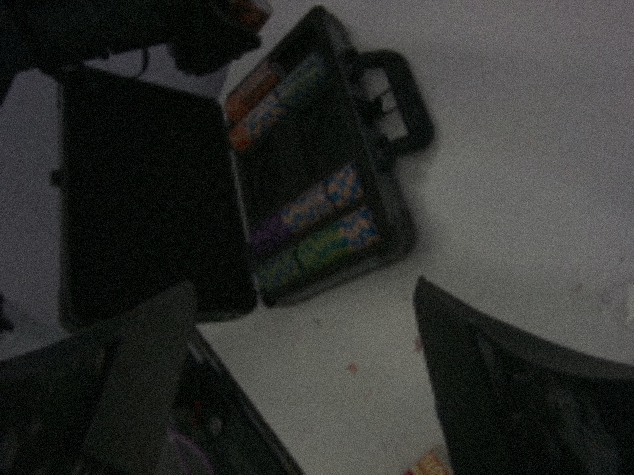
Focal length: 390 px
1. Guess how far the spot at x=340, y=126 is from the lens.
45.5 cm.
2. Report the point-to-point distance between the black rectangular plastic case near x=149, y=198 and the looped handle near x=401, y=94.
32.5 cm.
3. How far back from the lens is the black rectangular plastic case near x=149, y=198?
48.2 cm.
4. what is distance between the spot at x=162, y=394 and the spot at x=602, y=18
42.2 cm.
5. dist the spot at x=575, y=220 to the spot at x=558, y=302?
7.0 cm.
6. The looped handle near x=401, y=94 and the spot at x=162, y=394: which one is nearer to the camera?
The spot at x=162, y=394.
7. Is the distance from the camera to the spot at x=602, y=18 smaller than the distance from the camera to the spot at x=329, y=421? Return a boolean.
True
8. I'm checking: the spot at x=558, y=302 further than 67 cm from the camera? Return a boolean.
False
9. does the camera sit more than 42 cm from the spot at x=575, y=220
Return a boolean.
False
